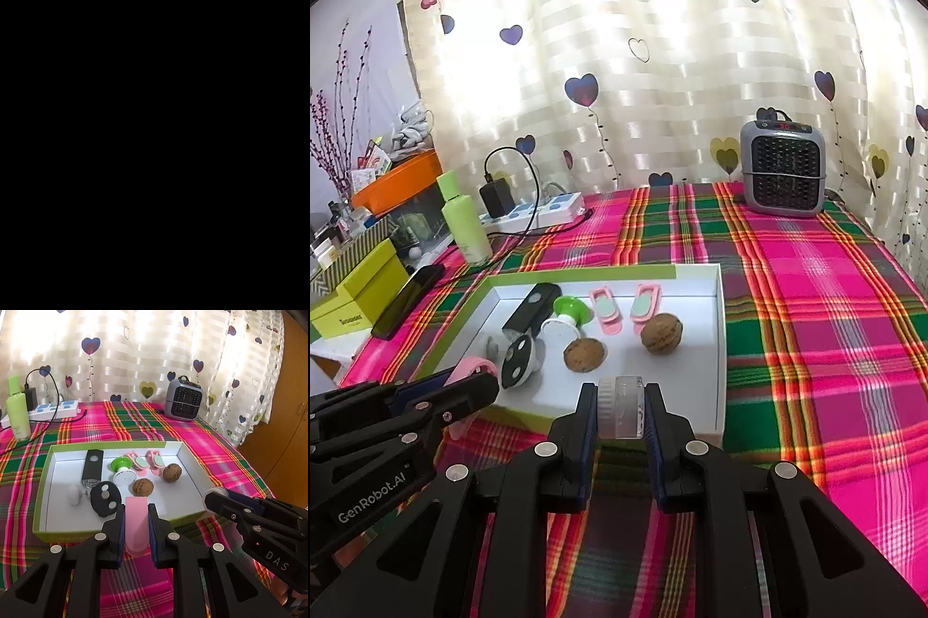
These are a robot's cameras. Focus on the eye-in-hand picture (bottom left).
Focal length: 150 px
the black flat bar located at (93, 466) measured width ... 1.1 inches
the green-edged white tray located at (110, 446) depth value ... 9.3 inches
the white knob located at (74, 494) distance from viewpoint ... 6.6 inches
